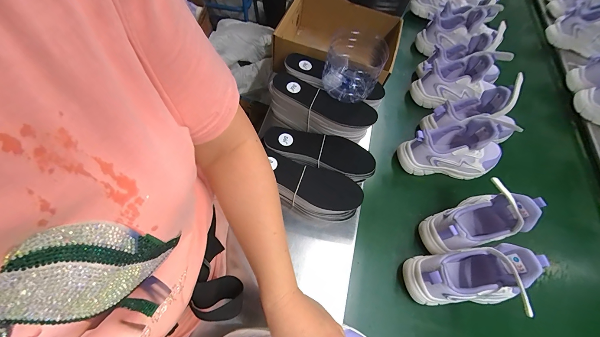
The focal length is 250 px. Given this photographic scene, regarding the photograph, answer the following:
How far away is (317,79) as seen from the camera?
0.505 meters

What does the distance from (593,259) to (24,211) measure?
32.93 inches

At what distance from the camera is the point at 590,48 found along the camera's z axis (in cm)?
78.5

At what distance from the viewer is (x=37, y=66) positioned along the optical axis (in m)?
0.113

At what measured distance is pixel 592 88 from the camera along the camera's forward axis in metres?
0.653

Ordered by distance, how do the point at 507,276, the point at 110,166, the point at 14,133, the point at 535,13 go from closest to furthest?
the point at 14,133
the point at 110,166
the point at 507,276
the point at 535,13

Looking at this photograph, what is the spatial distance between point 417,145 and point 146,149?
493 millimetres

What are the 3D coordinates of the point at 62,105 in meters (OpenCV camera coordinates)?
(-0.114, -0.031, 0.122)

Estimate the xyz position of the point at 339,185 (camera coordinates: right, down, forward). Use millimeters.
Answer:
(70, 29, 445)

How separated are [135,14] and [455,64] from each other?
2.274 ft

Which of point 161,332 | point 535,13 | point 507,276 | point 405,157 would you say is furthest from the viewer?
point 535,13

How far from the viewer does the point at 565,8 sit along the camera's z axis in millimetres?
825

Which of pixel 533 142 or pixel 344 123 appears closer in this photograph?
pixel 344 123

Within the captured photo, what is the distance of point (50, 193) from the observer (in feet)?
0.402

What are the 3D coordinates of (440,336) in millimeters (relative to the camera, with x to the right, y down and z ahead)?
(234, 281, 422)

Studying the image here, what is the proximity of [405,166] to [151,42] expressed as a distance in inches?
20.58

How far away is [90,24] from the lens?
12.8 centimetres

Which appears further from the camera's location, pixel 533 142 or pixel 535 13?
pixel 535 13

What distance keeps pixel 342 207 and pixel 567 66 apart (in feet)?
3.033

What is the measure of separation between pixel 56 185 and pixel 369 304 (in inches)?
18.11

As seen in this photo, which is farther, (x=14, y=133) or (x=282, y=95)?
(x=282, y=95)

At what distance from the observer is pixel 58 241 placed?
0.136 metres
